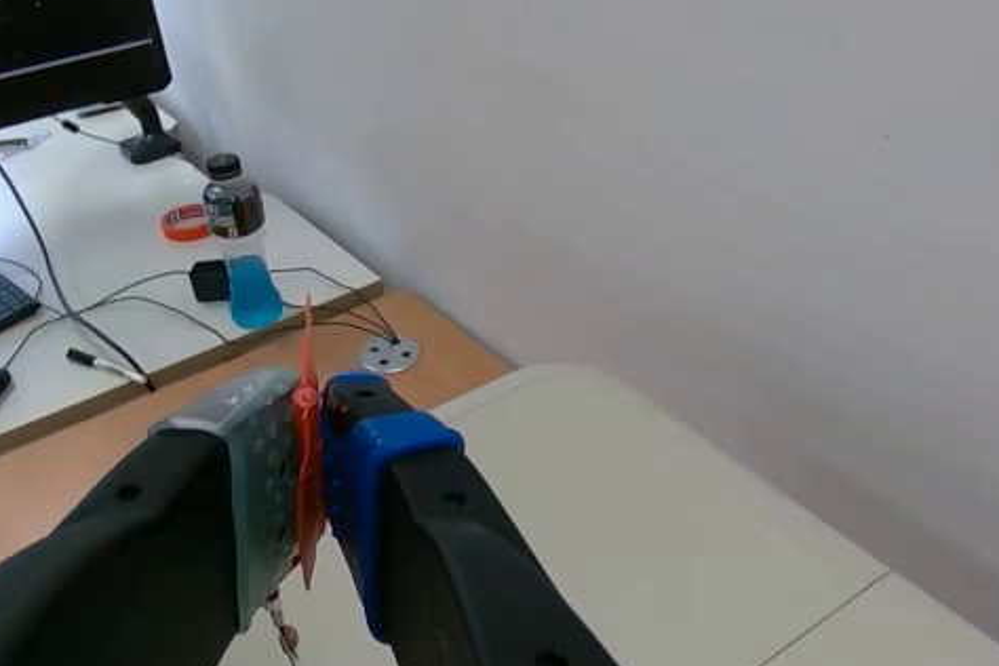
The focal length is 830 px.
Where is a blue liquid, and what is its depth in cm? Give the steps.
Pixel: (253, 298)
Edges: (252, 255), (258, 327)
Size in pixels = √((258 − 252)² + (327 − 255)²) = 72 px
Real size ≈ 9.3 cm
Distance = focal length × real size / size in pixels = 830 × 9.3 / 72 = 107.2 cm
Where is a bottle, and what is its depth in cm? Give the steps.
Pixel: (237, 213)
Edges: (220, 154), (263, 326)
Size in pixels = √((263 − 220)² + (326 − 154)²) = 177 px
Real size ≈ 23.0 cm
Distance = focal length × real size / size in pixels = 830 × 23.0 / 177 = 107.9 cm
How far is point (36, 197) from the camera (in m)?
1.47
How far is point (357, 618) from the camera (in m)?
0.47
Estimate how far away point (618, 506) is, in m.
0.51
